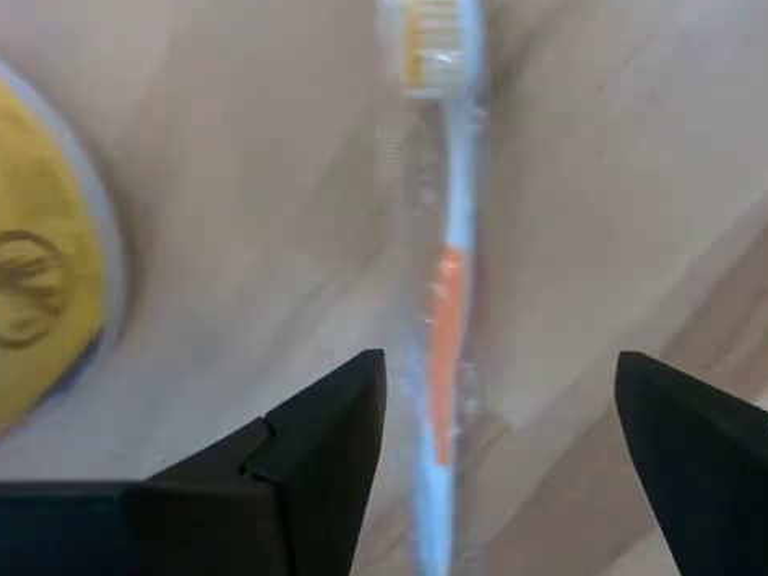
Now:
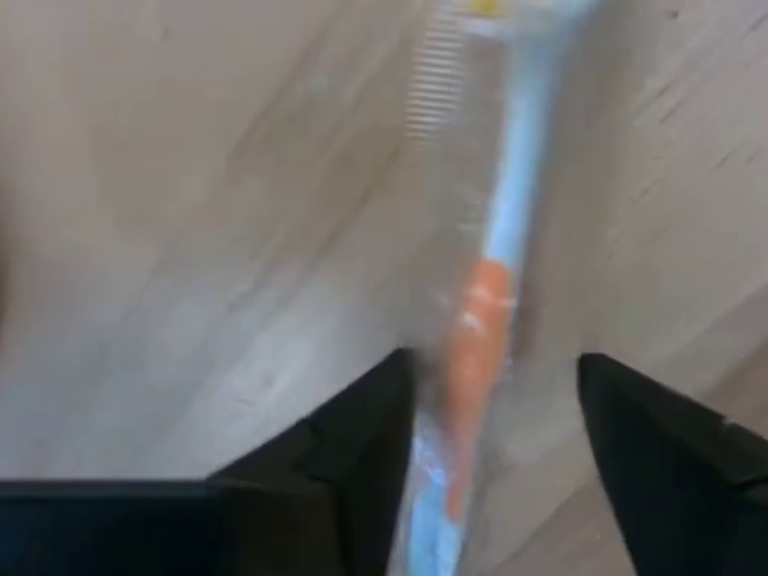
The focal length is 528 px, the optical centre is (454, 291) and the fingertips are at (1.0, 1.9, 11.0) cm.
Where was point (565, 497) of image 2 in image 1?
[558, 456]
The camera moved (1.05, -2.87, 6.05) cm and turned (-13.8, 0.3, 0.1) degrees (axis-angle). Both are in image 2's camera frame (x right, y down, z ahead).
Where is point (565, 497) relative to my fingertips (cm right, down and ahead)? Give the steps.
In image 1: (558, 456)
Lens distortion: small
Corrected for the turn = (558, 456) rotated by (13.8, -0.3, -0.1) degrees = (551, 324)
Disparity in y = 324 − 497 = -173 px
Pixels from centre = 324 − 291 = 33 px
Depth = (focal length × move down − pixels from centre × move ahead) ÷ disparity = (528 × (-2.87) − 33 × 6.05) ÷ (-173) = (-1515.36 − 199.65) ÷ (-173) = -1715.01 ÷ (-173) = 9.9 cm
Right of the camera = (x − centre x) × depth ÷ focal length = (565 − 454) × 9.9 ÷ 528 = 2.1 cm
Down from the camera = (y − centre y) × depth ÷ focal length = (497 − 291) × 9.9 ÷ 528 = 3.9 cm
Offset = (right, down, depth) − fingertips = (2.1, 3.9, 9.9) − (1.0, 1.9, 11.0) = (1.1, 2.0, -1.1) cm
Would closing now pinch that exact spot? maybe
